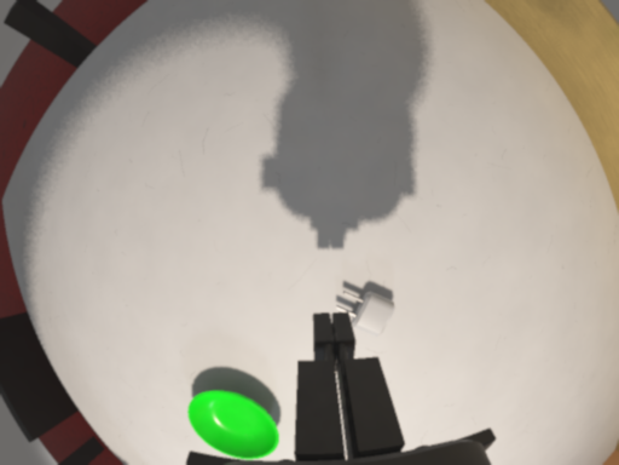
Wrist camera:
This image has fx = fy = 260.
how about the bowl at (233,424), up or down from the gripper's centerline in the gripper cam?
Answer:
I'd say down.
how about pixel (370,223), up or down from the gripper's centerline in the gripper cam?
Answer:
I'd say up.
In gripper-forward terms, how far away is the charger at (370,313) from the tips?
Answer:
About 4.7 cm, forward only.
Sideways distance, fingertips to the charger at (370,313)?
Answer:
Roughly 3.5 cm right.
Can you confirm the bowl at (233,424) lies to the right of the end effector? Answer yes or no.
Answer:
no
how far do the fingers have to go forward to get to pixel (311,282)
Answer:
I'd say 7.1 cm.
How much does the wrist need to advance for the fingertips to be even with pixel (183,273)?
Answer:
Approximately 8.2 cm.
